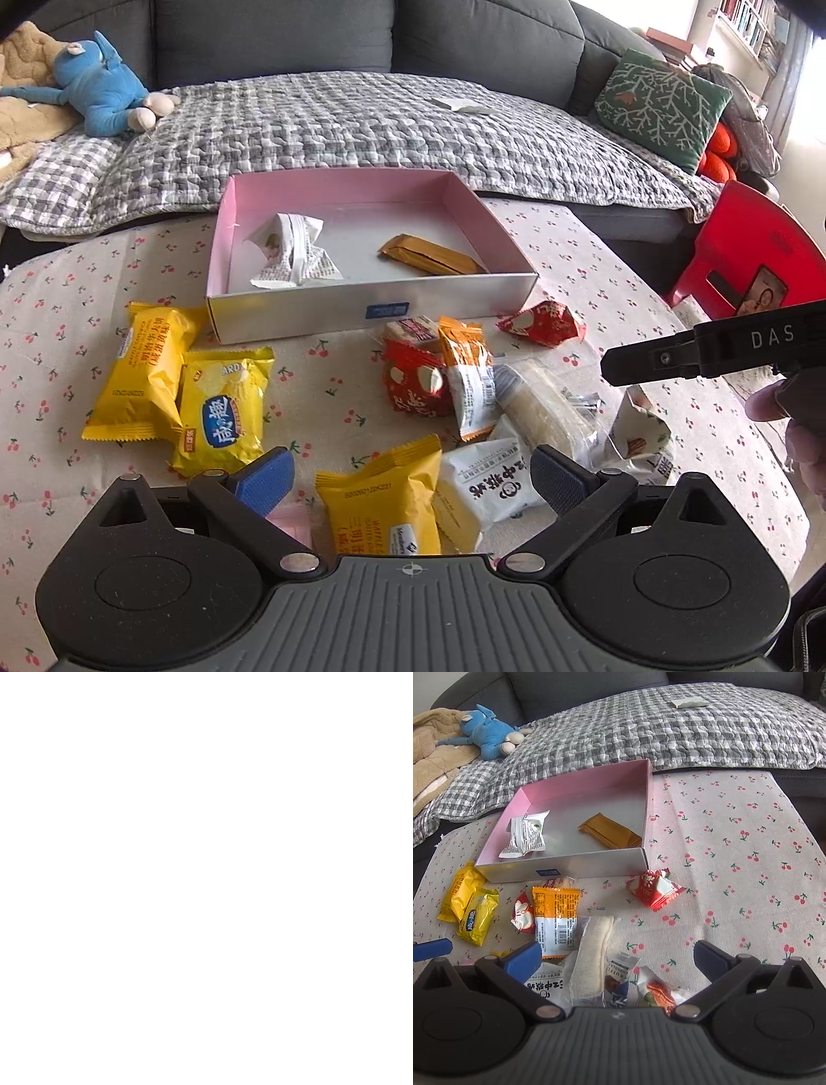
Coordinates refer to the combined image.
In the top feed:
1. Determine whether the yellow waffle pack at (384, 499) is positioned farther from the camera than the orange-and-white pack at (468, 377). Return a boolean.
false
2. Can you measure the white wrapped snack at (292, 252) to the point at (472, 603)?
27.0 cm
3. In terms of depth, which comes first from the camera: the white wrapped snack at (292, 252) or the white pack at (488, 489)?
the white pack
